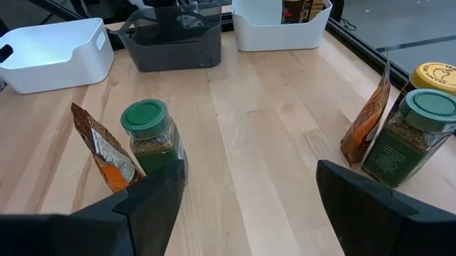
With respect to the fingers, the lid at (x=144, y=119) is located on the left.
The gap from the gripper tips to the green-lidded jar at (x=420, y=127) is around 18 cm.
For alignment with the brown packet at (x=357, y=139), the direction of travel is right.
In the pointing direction, the distance still to close between the jaws and the brown packet at (x=357, y=139) is 15 cm.
